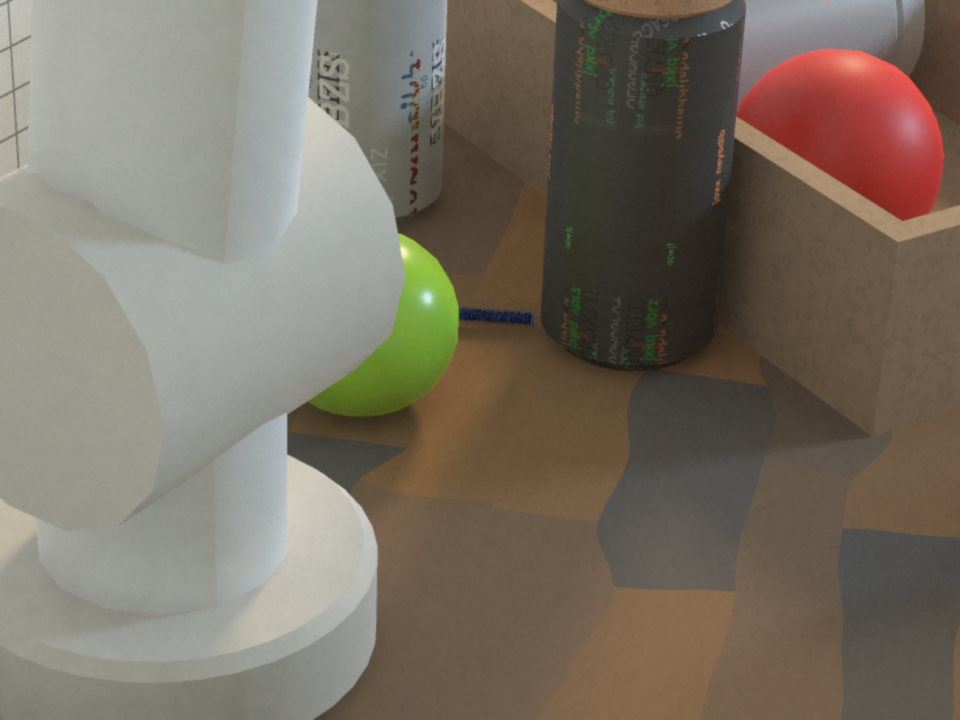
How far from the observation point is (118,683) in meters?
0.698

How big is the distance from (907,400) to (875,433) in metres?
0.016

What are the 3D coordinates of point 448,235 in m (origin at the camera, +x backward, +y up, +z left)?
(-0.994, 0.048, 0.012)

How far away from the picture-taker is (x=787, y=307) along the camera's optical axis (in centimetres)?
90.1

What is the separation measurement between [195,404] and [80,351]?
0.105 ft

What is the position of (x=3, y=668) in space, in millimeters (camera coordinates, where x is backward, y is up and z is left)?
(-713, -85, 132)

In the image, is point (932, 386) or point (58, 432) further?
point (932, 386)

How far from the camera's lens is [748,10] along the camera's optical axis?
39.83 inches

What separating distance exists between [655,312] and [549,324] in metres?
0.043

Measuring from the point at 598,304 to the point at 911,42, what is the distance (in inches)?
9.58

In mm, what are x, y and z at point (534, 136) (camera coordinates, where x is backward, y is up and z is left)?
(-1021, 89, -22)

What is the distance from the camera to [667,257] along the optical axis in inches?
34.70

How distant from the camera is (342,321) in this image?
70.2cm

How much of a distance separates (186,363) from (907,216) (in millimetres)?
372

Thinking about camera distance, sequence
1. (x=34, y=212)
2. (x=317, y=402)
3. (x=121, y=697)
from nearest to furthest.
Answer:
1. (x=34, y=212)
2. (x=121, y=697)
3. (x=317, y=402)

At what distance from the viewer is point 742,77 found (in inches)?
39.91

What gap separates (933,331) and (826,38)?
201 millimetres

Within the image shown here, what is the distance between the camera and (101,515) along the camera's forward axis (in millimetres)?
677

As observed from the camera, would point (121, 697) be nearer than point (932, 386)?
Yes

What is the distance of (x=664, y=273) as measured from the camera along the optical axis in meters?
0.884

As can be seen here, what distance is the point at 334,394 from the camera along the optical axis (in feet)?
2.794

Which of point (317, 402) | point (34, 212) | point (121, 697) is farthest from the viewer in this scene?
point (317, 402)
